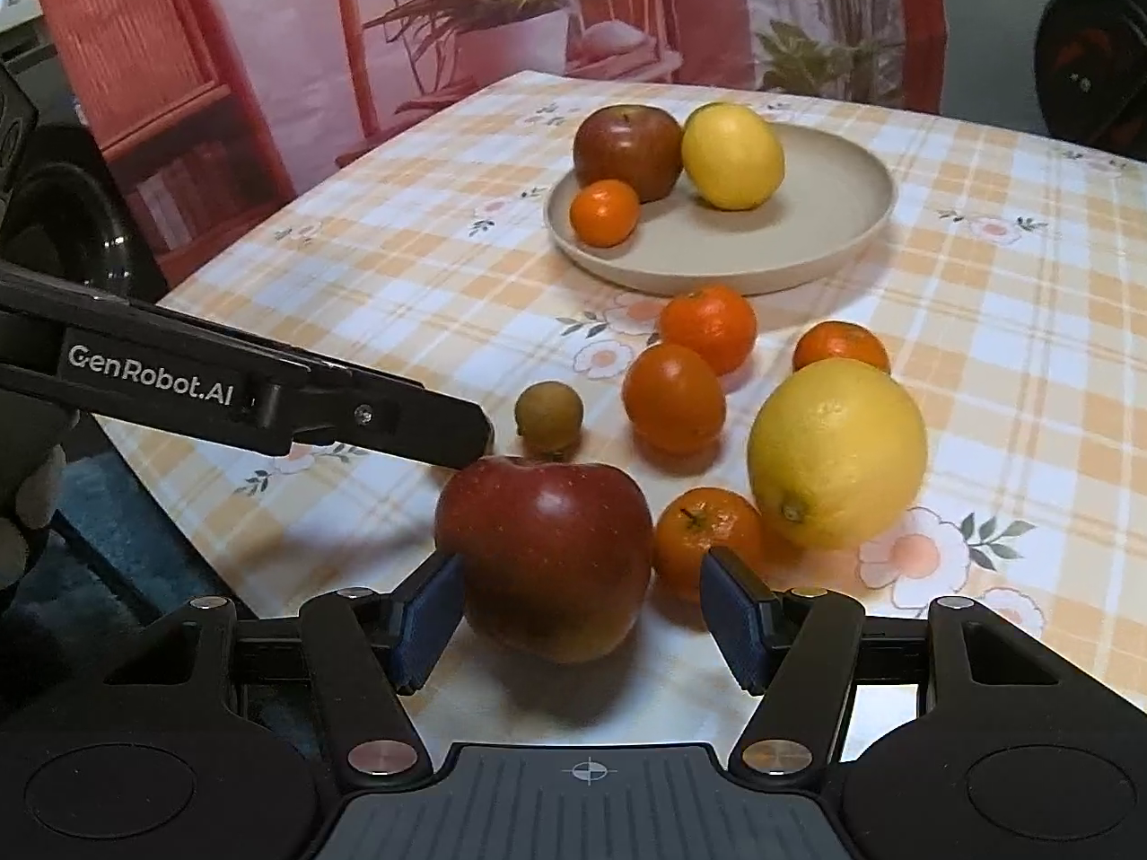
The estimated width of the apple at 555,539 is 0.04 m.
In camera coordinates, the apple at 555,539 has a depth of 0.13 m.
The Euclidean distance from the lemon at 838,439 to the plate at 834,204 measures 0.23 m.
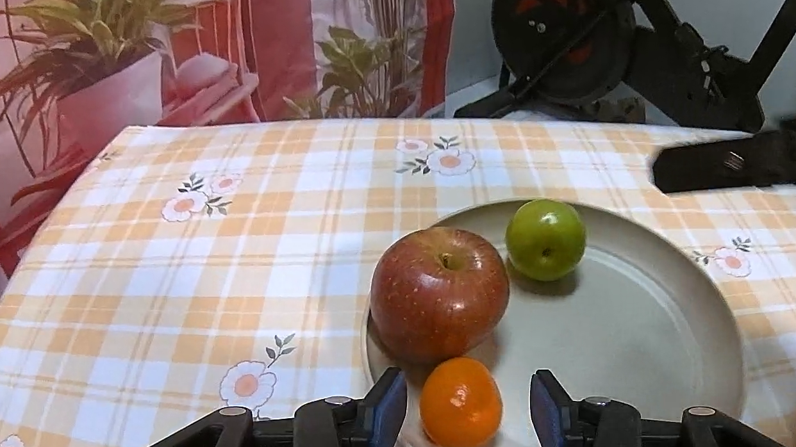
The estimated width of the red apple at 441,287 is 0.06 m.
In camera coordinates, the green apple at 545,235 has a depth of 0.25 m.
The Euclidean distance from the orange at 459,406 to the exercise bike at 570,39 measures 1.27 m.
